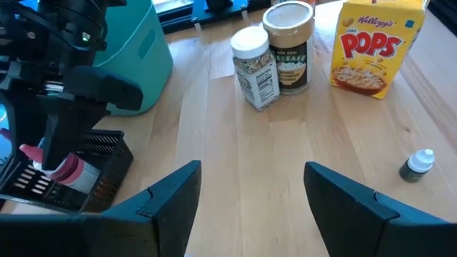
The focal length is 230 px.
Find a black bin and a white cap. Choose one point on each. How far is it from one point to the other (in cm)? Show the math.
Black bin: at (27, 188), depth: about 33.0 cm
White cap: at (250, 43), depth: about 26.5 cm
Offset in the image plane: about 36.5 cm
Depth offset = 33.0 - 26.5 = 6.5 cm
Straight-line distance = sqrt(offset in the image plane^2 + depth offset^2) = sqrt(36.5^2 + 6.5^2) = 37.1 cm
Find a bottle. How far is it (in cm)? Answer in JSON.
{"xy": [418, 165], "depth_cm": 21.6}
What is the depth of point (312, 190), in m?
0.10
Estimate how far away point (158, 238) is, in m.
0.06
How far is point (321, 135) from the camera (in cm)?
29.5
